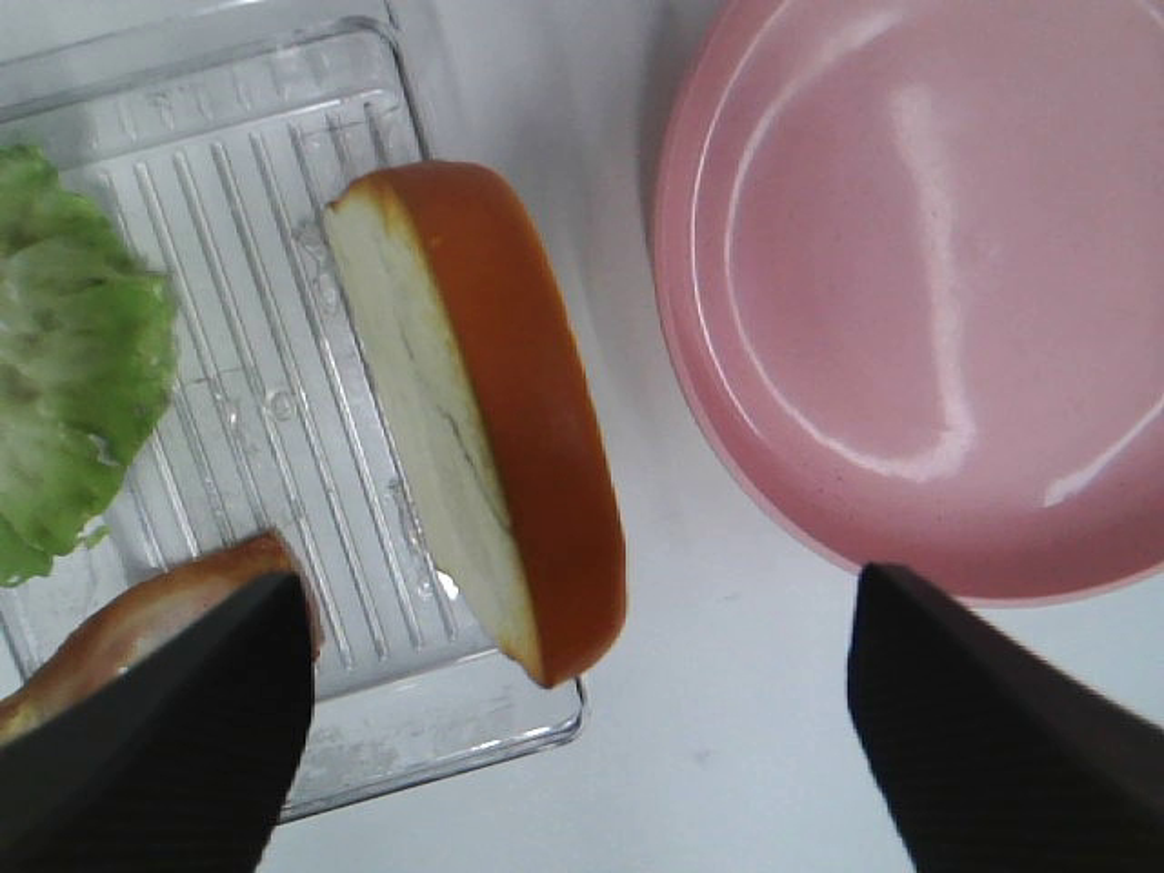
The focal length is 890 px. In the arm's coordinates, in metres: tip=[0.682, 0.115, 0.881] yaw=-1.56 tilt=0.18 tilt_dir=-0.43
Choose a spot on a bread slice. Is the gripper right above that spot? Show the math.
Bread slice: at (455, 301)
Going straight down, the gripper lands at: (565, 571)
Offset right in the image ≈ -0.018 m
Offset up in the image ≈ 0.042 m
Image right, in the arm's axes = (cos(yaw), sin(yaw)) = (cos(-1.56), sin(-1.56)) = (0.011, -1.000)
Image up, in the arm's axes = (-sin(yaw), cos(yaw)) = (1.000, 0.011)
Move = offset right * image right + offset up * image up = -0.018 * (0.011, -1.000) + 0.042 * (1.000, 0.011) = (0.042, 0.018) m
New position = tip + move = (0.682, 0.115) + (0.042, 0.018) = (0.724, 0.133) m
Distance to move = sqrt(0.042^2 + 0.018^2) = 0.046 m
Lined up (within 0.02 m)? 0.046 >= 0.02, so no
